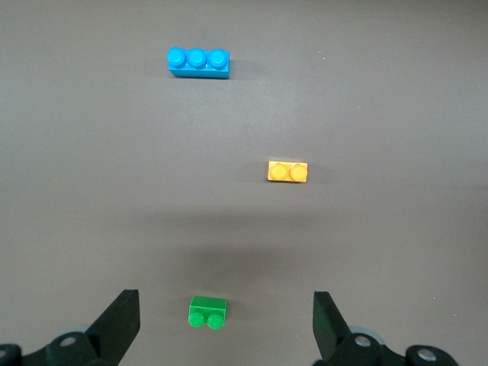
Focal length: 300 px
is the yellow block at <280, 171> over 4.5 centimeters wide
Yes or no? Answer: No
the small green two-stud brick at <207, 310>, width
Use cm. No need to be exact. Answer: 6 centimeters
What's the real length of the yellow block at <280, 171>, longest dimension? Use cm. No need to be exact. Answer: 6 centimeters
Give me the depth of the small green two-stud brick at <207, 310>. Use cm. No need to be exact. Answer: 50 centimeters
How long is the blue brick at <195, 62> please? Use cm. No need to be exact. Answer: 9 centimeters
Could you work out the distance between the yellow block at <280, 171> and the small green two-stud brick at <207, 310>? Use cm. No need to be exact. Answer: 27 centimeters
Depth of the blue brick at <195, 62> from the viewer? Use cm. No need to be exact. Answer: 45 centimeters
